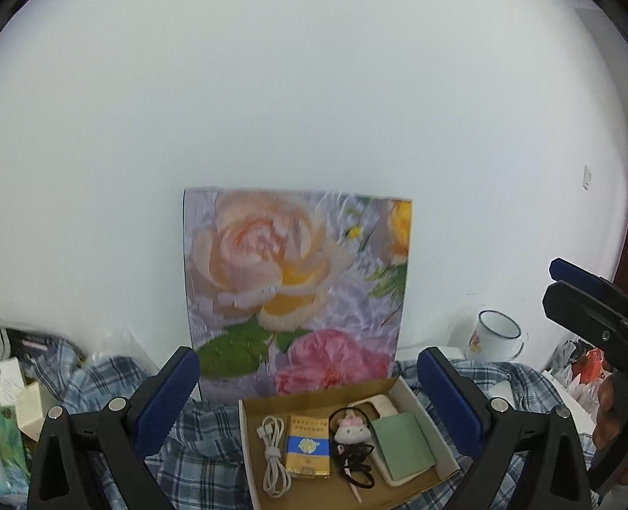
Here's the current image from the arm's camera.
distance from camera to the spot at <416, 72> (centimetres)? 30.2 centimetres
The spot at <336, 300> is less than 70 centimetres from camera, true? yes
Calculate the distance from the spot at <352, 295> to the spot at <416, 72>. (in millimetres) 347 millimetres
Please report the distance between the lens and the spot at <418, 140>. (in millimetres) 341 millimetres
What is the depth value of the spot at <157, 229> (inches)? 11.2 inches
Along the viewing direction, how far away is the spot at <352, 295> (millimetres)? 336 millimetres
